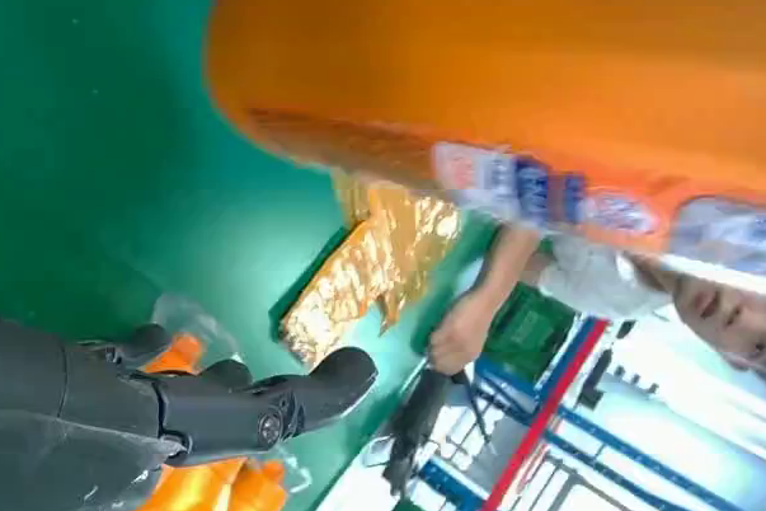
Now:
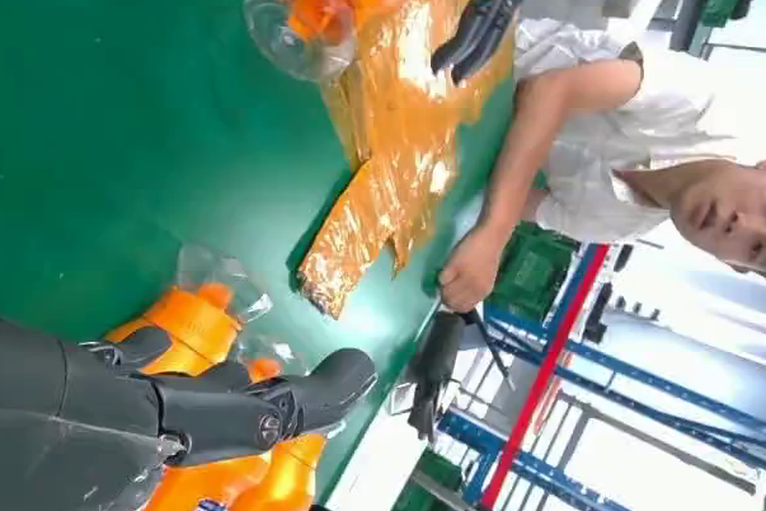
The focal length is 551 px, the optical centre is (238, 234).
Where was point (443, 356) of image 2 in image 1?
[425, 415]
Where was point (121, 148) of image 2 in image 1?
[109, 197]
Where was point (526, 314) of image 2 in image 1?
[520, 373]
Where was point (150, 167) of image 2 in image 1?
[137, 216]
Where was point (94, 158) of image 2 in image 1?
[80, 205]
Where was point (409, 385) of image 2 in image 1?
[387, 439]
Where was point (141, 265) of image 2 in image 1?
[117, 308]
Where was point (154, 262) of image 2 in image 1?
[131, 306]
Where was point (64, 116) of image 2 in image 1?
[53, 164]
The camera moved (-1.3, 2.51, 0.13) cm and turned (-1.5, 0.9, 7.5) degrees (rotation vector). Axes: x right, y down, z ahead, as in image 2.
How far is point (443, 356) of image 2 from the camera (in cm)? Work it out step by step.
Match in image 1: (425, 415)
Lens distortion: small
Corrected for the turn = (425, 415) rotated by (1.5, -0.9, -7.5) degrees = (435, 373)
Shift in y = 373 - 356 = 17 px
Pixels from centre = 373 - 234 = 139 px
Depth = (focal length × move down - pixels from centre × move ahead) / shift = (551 × 2.51 - 139 × 0.13) / 17 = (1383.01 - 18.07) / 17 = 1364.94 / 17 = 80.3 cm
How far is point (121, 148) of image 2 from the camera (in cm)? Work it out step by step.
Match in image 1: (109, 197)
Lens distortion: small
Corrected for the turn = (109, 197) rotated by (1.5, -0.9, -7.5) degrees = (95, 200)
Shift in y = 200 - 148 = 52 px
Pixels from centre = 200 - 234 = -34 px
Depth = (focal length × move down - pixels from centre × move ahead) / shift = (551 × 2.51 - (-34) × 0.13) / 52 = (1383.01 - (-4.42)) / 52 = 1387.43 / 52 = 26.7 cm
